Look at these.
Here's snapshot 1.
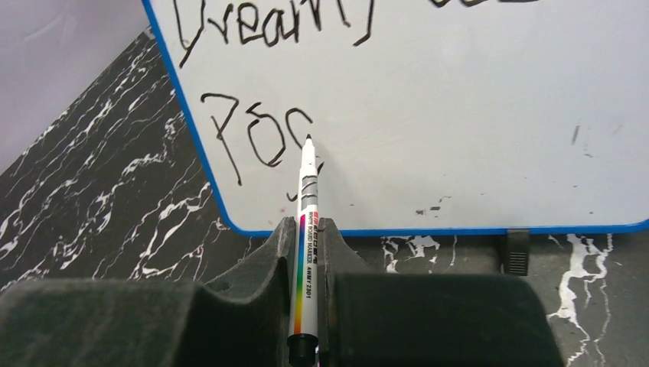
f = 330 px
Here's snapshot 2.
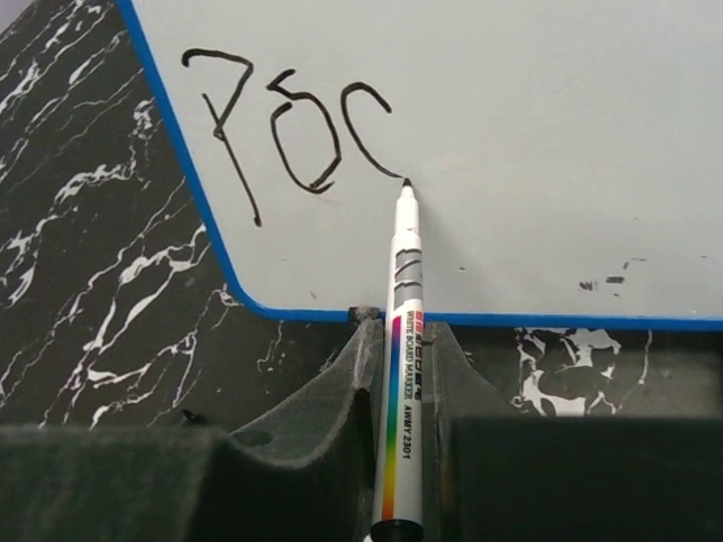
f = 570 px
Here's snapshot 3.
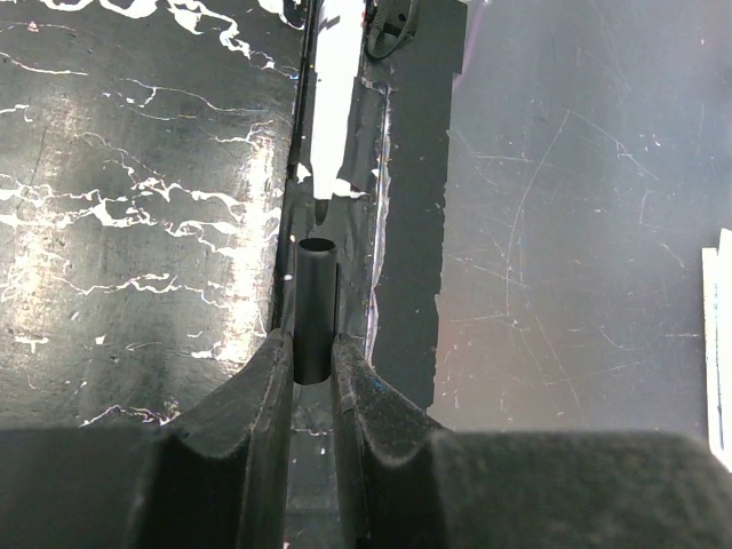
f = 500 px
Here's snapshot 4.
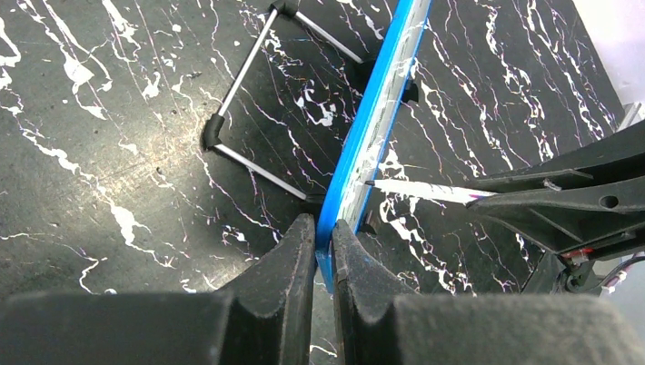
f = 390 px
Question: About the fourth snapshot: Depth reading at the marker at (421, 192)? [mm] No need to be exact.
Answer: 262 millimeters.

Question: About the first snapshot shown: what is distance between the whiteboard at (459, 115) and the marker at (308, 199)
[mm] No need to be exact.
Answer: 107 millimeters.

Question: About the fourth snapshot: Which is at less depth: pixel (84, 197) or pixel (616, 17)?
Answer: Pixel (84, 197).

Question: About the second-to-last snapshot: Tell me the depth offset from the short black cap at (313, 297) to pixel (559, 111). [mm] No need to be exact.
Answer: 317 millimeters.

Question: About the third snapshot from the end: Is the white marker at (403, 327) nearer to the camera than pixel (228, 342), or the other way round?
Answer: The white marker at (403, 327).

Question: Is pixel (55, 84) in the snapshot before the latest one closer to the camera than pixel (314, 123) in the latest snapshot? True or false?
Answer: True.

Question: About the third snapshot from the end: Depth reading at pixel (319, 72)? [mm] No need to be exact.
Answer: 200 millimeters.

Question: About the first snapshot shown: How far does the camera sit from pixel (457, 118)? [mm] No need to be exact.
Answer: 197 millimeters.

